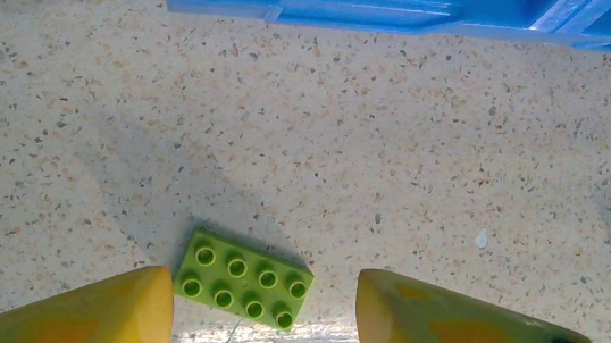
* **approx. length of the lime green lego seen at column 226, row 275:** 6.2 centimeters
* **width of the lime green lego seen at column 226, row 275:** 3.2 centimeters
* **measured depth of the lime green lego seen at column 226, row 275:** 20.9 centimeters
